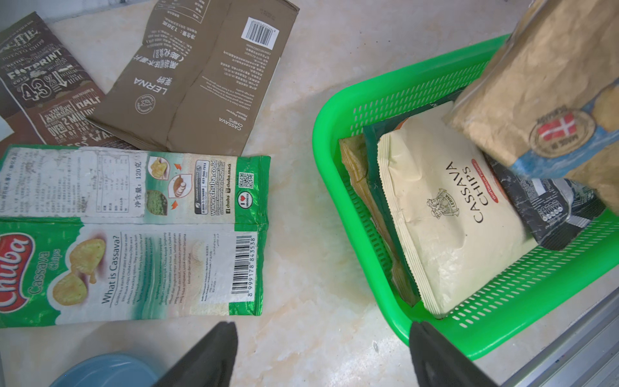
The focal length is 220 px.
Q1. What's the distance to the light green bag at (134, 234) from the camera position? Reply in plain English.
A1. Looking through the camera, the light green bag at (134, 234) is about 0.248 meters away.

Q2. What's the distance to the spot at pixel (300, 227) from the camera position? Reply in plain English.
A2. Looking through the camera, the spot at pixel (300, 227) is about 0.284 meters away.

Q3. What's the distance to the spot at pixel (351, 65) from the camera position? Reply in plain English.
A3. Looking through the camera, the spot at pixel (351, 65) is about 0.347 meters away.

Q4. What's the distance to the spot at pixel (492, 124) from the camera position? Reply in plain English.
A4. Looking through the camera, the spot at pixel (492, 124) is about 0.149 meters away.

